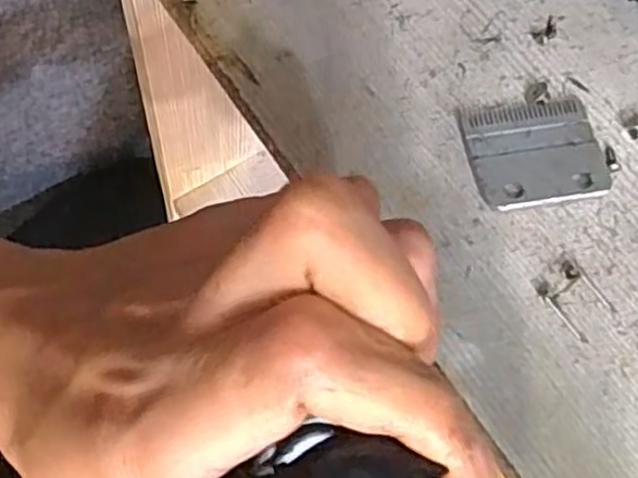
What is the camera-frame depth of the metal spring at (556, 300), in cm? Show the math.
Edge pixels: (534, 279), (590, 341)
Real size across the line of sight ~ 2.7 cm
Size in the image = sqrt((590 - 534)**2 + (341 - 279)**2) = 84 px
Focal length ~ 740 px
Depth = focal length * real size / size in the image = 740 * 2.7 / 84 = 23.8 cm
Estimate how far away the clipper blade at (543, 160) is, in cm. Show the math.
Edge pixels: (467, 161), (598, 141)
Real size across the line of sight ~ 4.7 cm
Size in the image = sqrt((598 - 467)**2 + (161 - 141)**2) = 133 px
Depth = focal length * real size / size in the image = 740 * 4.7 / 133 = 26.2 cm
